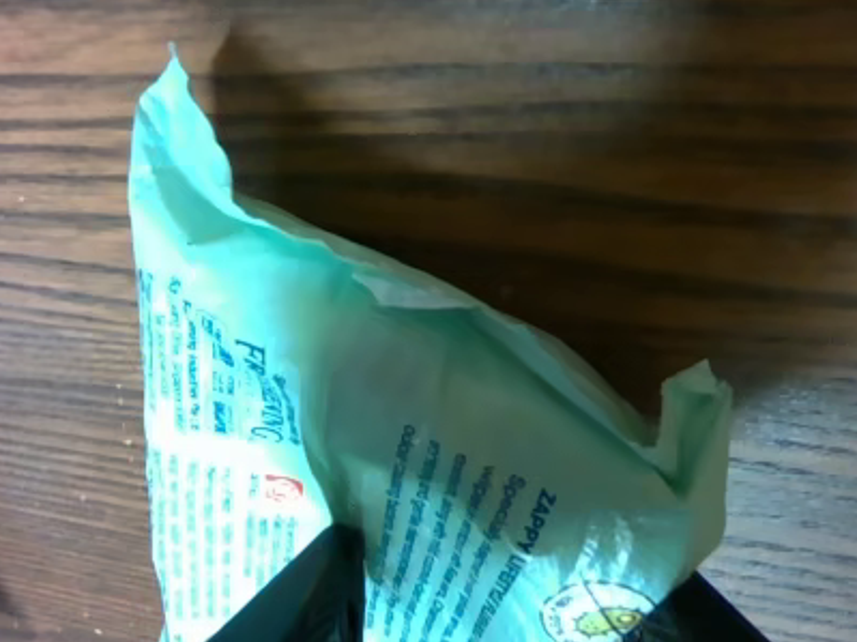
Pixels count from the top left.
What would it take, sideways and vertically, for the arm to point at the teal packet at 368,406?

1.5 centimeters to the left and 2.8 centimeters up

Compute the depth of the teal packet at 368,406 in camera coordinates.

Around 8.0 centimeters

